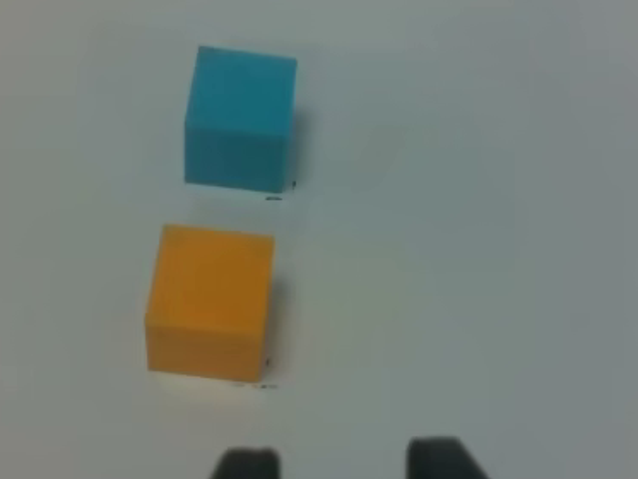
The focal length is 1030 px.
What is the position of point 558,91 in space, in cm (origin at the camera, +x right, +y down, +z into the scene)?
(10.7, -6.6, 46.7)

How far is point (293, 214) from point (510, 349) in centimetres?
10.1

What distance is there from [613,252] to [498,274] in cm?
4.9

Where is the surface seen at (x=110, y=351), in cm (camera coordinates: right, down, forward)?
(-7.7, 4.1, 37.7)

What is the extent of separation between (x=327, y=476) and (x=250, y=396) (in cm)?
4.0

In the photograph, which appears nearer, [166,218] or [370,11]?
[166,218]

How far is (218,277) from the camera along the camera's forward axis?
35.5cm

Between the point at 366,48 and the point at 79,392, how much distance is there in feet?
0.683

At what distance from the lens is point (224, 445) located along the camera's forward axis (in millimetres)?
361

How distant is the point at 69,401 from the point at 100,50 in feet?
0.562

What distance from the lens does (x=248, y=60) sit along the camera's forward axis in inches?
16.13

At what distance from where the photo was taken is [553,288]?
1.338 ft

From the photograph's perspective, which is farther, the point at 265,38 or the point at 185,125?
the point at 265,38

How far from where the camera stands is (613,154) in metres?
0.449

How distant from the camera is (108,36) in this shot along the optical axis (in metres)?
0.465

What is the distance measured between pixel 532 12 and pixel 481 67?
1.82 inches

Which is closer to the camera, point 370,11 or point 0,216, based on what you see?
point 0,216

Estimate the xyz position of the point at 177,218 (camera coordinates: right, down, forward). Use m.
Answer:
(-0.057, -0.009, 0.413)

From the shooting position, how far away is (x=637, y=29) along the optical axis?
49.3 centimetres

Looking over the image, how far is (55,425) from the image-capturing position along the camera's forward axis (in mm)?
359

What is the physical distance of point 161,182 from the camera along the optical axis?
422mm
